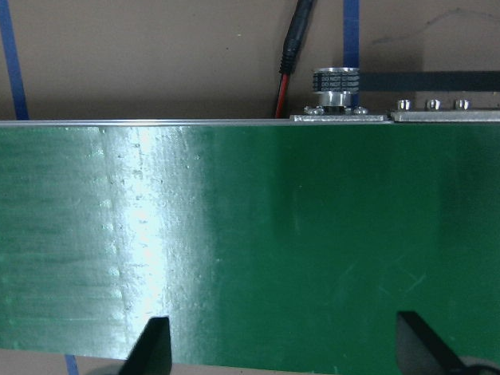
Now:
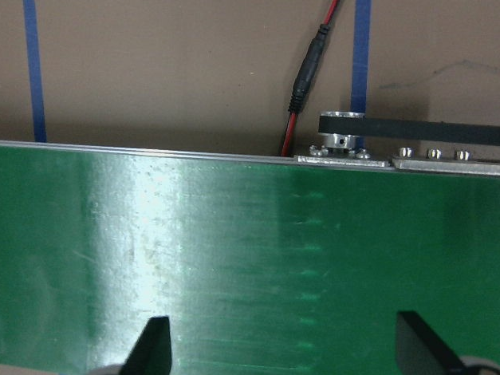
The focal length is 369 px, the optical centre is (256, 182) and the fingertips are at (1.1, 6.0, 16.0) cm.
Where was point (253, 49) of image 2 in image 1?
[240, 9]
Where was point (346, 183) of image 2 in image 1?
[344, 141]
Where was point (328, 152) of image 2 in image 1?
[324, 111]
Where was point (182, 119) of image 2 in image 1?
[169, 88]
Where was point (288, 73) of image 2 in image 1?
[277, 33]
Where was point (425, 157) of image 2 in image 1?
[424, 108]
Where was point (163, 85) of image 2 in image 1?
[147, 54]
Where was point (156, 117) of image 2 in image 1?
[142, 88]
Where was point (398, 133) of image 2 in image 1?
[395, 86]
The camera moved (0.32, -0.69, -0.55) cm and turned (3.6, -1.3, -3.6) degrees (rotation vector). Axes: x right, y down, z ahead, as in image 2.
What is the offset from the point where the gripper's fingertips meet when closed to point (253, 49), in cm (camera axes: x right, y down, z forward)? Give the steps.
Match in image 1: (240, 9)
Lens distortion: small
Corrected for the turn = (240, 9) rotated by (-3.6, 1.3, 3.6) degrees = (259, 36)
Parallax in y = 36 - 49 = -13 px
Pixels from centre = 36 - 182 = -146 px
Depth = (focal length * move down - pixels from centre * move ahead) / parallax = (369 * (-0.69) - (-146) * (-0.55)) / (-13) = (-254.61 - 80.3) / (-13) = -334.91 / (-13) = 25.8 cm
Right of the camera = (x - centre x) * depth / focal length = (253 - 256) * 25.8 / 369 = -0.2 cm
Down from the camera = (y - centre y) * depth / focal length = (49 - 182) * 25.8 / 369 = -9.3 cm
Offset = (right, down, depth) - fingertips = (-0.2, -9.3, 25.8) - (1.1, 6.0, 16.0) = (-1.3, -15.3, 9.8) cm
Between the fingers? no
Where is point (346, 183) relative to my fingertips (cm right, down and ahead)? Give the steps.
Match in image 1: (344, 141)
Lens distortion: small
Corrected for the turn = (344, 141) rotated by (-3.6, 1.3, 3.6) degrees = (354, 170)
Parallax in y = 170 - 183 = -13 px
Pixels from centre = 170 - 182 = -12 px
Depth = (focal length * move down - pixels from centre * move ahead) / parallax = (369 * (-0.69) - (-12) * (-0.55)) / (-13) = (-254.61 - 6.6) / (-13) = -261.21 / (-13) = 20.1 cm
Right of the camera = (x - centre x) * depth / focal length = (346 - 256) * 20.1 / 369 = 4.9 cm
Down from the camera = (y - centre y) * depth / focal length = (183 - 182) * 20.1 / 369 = 0.1 cm
Offset = (right, down, depth) - fingertips = (4.9, 0.1, 20.1) - (1.1, 6.0, 16.0) = (3.8, -5.9, 4.1) cm
Between the fingers? no
